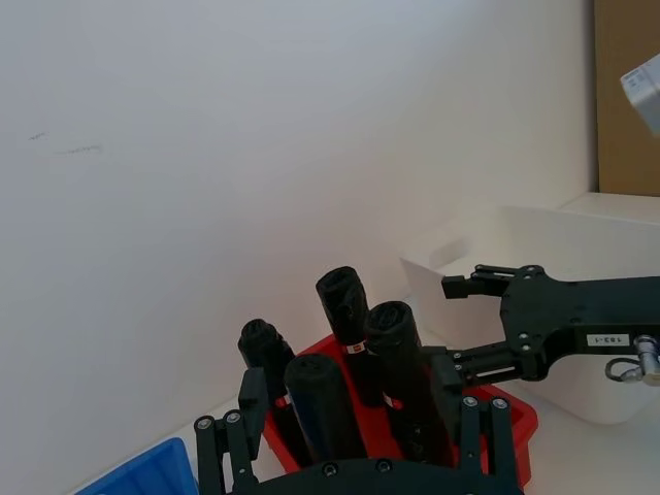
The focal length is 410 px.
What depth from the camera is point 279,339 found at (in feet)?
1.196

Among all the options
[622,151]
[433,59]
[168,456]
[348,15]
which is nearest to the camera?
[168,456]

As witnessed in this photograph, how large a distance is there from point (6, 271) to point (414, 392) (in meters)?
0.401

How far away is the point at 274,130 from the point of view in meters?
0.507

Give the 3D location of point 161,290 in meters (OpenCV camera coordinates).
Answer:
(-0.197, 0.056, 0.470)

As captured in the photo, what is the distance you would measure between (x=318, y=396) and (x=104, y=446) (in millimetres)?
344

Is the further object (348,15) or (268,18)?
(348,15)

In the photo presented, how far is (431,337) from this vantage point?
543 millimetres

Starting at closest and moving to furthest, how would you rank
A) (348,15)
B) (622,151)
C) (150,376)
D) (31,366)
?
(31,366) < (150,376) < (348,15) < (622,151)

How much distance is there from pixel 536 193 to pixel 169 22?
2.241ft

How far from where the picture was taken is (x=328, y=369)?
277 mm

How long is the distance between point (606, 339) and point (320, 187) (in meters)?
0.385

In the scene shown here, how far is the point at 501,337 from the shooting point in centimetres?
41.0

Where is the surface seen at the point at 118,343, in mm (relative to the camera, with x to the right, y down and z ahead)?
(-241, 115, 455)

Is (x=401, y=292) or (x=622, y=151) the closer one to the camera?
(x=401, y=292)

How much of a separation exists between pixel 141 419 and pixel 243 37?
466 millimetres

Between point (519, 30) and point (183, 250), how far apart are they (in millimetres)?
653

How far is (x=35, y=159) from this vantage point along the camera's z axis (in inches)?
15.44

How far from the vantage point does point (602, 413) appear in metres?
0.347

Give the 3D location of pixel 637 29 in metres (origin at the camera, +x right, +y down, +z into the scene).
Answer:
(0.525, -0.365, 0.691)

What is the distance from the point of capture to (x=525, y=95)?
72.0cm

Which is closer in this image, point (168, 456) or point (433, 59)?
point (168, 456)

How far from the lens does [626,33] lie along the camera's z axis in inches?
27.90
